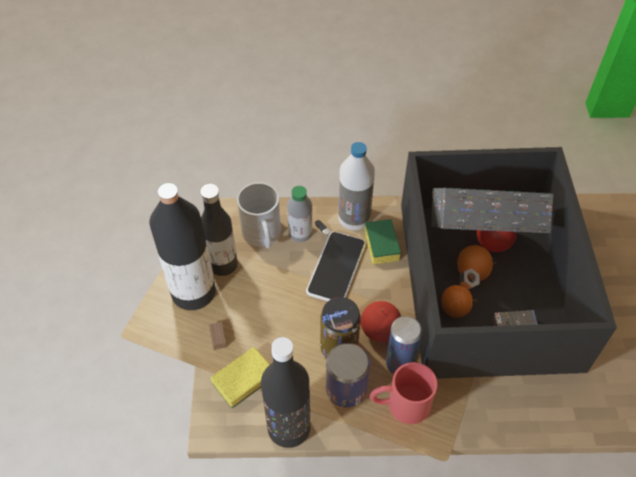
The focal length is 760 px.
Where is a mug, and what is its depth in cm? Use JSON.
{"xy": [411, 388], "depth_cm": 136.9}
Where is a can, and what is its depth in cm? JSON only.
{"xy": [403, 343], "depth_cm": 128.1}
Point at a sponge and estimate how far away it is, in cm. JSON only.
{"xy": [382, 242], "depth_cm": 152.5}
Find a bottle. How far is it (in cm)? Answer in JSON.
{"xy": [218, 233], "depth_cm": 140.0}
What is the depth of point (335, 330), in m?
1.304
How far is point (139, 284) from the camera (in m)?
2.348
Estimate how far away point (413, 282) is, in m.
1.476
